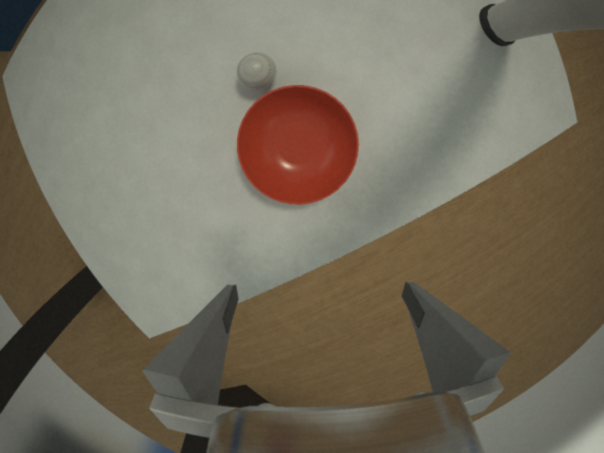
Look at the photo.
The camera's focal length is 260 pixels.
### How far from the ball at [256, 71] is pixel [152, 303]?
56 cm.

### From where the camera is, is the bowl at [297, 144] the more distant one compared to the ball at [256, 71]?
Yep.

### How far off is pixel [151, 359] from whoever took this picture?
171 cm.

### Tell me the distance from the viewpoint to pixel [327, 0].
30 cm.

